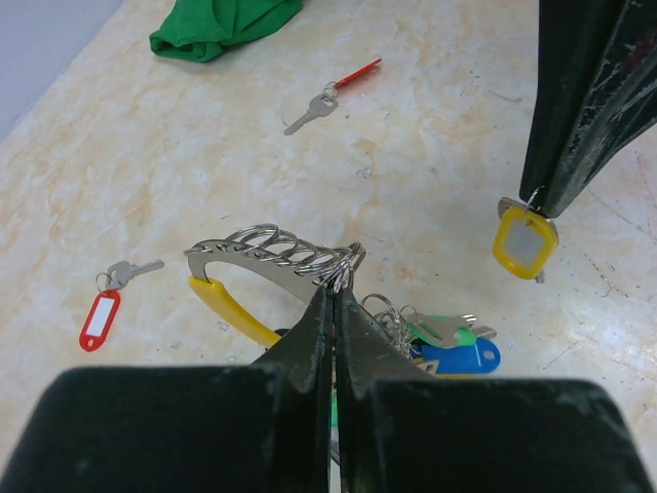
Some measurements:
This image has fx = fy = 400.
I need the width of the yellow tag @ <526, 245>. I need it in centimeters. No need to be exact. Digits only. 2
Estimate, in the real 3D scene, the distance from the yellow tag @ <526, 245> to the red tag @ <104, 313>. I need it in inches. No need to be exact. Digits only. 12
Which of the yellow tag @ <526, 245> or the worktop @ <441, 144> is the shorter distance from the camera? yellow tag
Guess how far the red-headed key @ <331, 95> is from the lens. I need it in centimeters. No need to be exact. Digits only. 35
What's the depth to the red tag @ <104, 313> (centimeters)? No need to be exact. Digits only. 31
